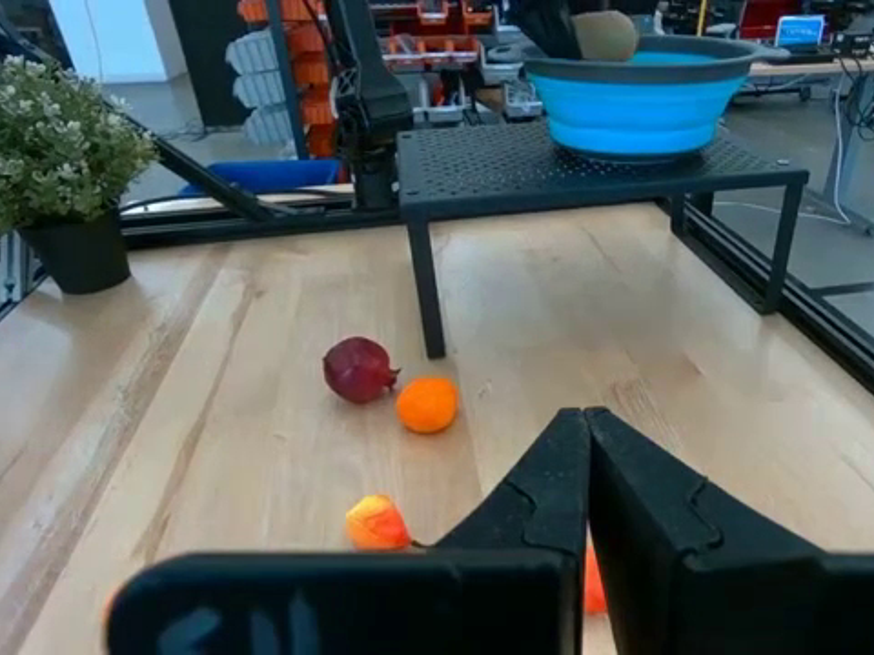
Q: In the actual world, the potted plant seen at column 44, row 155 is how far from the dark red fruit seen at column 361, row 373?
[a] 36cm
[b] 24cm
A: [a] 36cm
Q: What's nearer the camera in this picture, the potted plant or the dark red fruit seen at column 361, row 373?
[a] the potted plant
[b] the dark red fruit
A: [b] the dark red fruit
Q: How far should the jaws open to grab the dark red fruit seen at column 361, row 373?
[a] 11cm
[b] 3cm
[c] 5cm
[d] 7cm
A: [c] 5cm
